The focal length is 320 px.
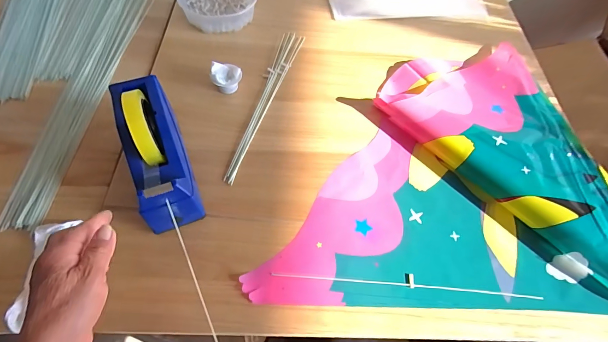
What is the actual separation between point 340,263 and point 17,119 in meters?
0.564

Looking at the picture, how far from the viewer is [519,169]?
0.495 metres

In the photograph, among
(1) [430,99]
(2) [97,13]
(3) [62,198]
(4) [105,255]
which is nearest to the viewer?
(4) [105,255]

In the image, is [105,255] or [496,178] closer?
[105,255]

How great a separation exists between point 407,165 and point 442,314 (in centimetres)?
22.3

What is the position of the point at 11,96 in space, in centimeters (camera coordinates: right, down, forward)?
(-50.3, -12.7, 55.3)

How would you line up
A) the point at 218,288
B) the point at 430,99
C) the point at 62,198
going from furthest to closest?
1. the point at 430,99
2. the point at 62,198
3. the point at 218,288

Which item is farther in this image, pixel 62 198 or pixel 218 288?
pixel 62 198

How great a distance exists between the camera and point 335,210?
476mm

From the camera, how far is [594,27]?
0.803 meters

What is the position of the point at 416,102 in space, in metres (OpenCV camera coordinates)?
(0.194, -0.117, 0.552)

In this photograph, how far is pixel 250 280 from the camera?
0.412 meters

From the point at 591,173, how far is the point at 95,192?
0.768 metres

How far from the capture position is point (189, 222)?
0.442 m

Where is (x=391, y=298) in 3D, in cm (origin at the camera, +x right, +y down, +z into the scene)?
(11.4, 16.6, 41.9)

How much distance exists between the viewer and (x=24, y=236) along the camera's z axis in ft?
1.426

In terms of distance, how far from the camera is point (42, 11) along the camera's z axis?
665 mm

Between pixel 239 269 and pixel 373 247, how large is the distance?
18.5cm

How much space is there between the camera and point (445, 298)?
42.3 centimetres

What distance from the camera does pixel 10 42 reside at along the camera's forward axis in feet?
2.019

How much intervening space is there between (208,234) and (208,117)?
0.679 feet

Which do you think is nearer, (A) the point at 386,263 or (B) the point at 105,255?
(B) the point at 105,255

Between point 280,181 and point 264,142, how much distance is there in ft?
0.253
